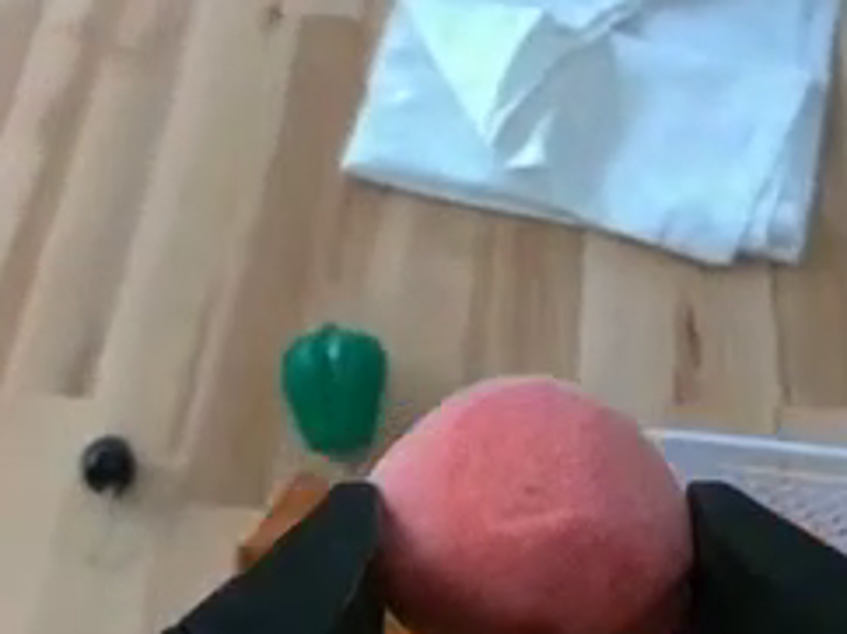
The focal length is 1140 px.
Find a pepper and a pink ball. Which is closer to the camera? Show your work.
Pepper: at (337, 355), depth ≈ 48.6 cm
Pink ball: at (537, 513), depth ≈ 9.7 cm
Depths: 9.7 < 48.6
Answer: pink ball
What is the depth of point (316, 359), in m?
0.486
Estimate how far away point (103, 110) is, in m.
0.605
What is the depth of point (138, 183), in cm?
58.2
